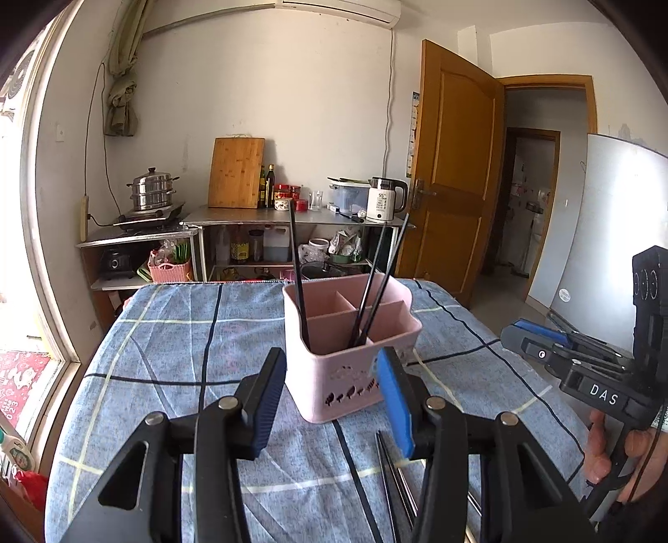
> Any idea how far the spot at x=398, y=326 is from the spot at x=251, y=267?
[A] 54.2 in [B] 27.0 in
[A]
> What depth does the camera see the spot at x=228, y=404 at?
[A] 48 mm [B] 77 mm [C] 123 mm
[B]
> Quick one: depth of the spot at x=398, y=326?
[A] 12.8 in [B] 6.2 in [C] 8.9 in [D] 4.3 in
[A]
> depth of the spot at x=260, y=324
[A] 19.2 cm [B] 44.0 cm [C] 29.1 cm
[B]
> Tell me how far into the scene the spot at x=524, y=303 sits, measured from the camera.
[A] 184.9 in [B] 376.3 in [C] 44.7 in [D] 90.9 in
[D]
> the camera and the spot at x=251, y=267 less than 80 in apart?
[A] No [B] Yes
[B]
